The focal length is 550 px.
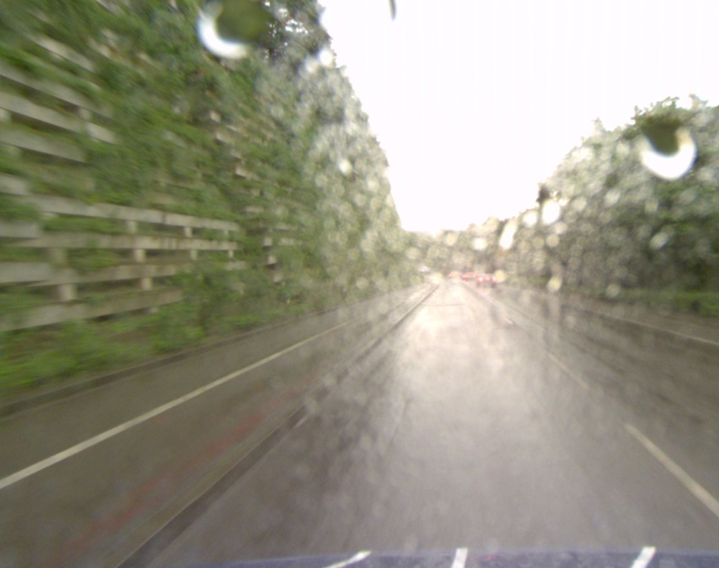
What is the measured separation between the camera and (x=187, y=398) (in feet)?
24.1

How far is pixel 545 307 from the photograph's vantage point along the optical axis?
20709 mm

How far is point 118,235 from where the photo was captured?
11.9 metres

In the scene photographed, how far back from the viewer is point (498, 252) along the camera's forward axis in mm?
73874

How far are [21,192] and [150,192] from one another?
17.7 ft

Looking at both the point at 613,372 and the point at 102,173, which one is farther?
the point at 102,173

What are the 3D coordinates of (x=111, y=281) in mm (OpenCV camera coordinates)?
(-4360, -64, 11258)

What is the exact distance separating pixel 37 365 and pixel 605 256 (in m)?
22.3

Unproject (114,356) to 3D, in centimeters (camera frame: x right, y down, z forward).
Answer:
(-311, 96, 816)

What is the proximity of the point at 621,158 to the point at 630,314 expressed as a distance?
7.71 m

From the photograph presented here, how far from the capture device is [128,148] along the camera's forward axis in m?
13.3

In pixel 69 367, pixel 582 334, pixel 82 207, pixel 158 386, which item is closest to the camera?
pixel 69 367

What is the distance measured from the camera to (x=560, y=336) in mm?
12215

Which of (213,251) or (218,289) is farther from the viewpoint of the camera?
(213,251)

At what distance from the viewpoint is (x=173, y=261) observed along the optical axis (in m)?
14.1

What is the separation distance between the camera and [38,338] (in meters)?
8.75

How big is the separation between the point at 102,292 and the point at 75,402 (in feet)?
15.7

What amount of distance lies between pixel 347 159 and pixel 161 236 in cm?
3882

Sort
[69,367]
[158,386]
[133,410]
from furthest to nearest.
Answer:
[158,386] > [69,367] > [133,410]

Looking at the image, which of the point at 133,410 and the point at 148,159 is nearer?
the point at 133,410

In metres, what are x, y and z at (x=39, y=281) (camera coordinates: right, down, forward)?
(-4.20, -0.05, 8.55)

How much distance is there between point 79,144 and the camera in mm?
11586

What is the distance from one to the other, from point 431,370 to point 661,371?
3.62 m
